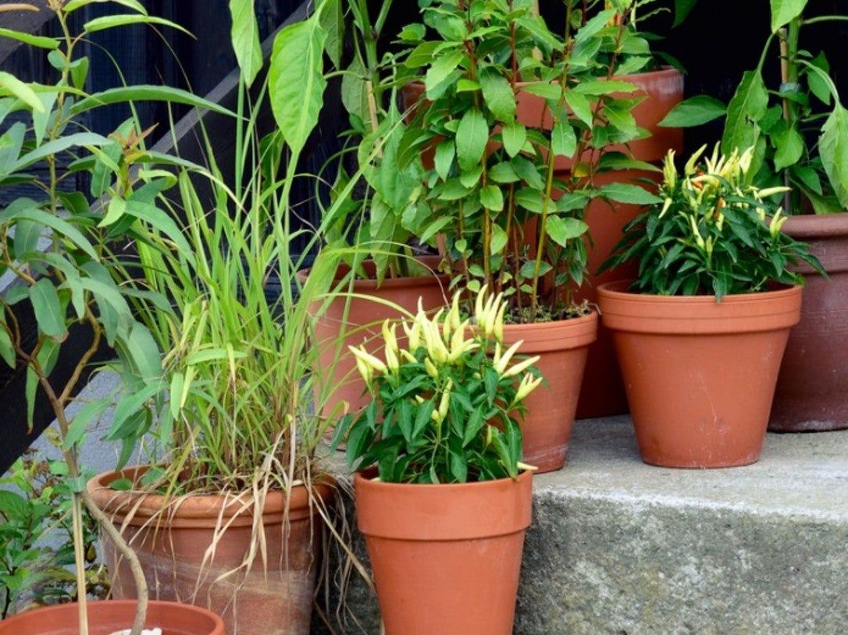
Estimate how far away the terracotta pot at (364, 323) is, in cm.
267.8
